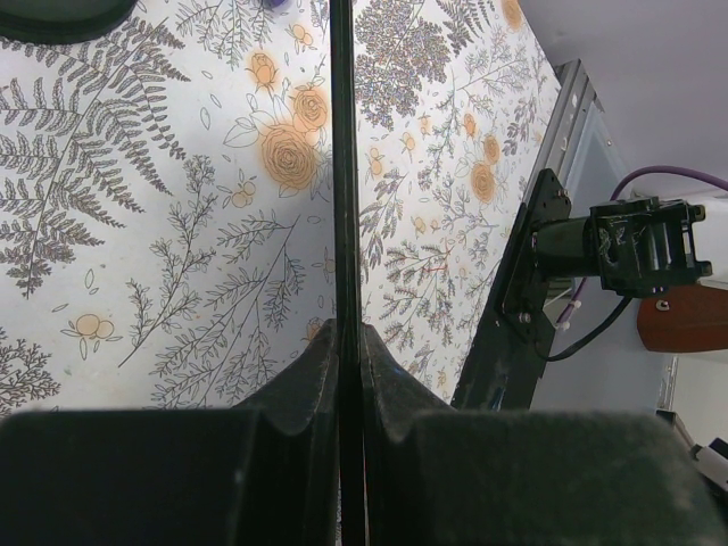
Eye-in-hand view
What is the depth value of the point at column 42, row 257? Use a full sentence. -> Along the camera's viewing axis, the point at column 42, row 257 is 200 mm out.
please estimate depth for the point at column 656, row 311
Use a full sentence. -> From the lens, the point at column 656, row 311 is about 673 mm away.
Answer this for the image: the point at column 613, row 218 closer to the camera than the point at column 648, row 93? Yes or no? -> Yes.
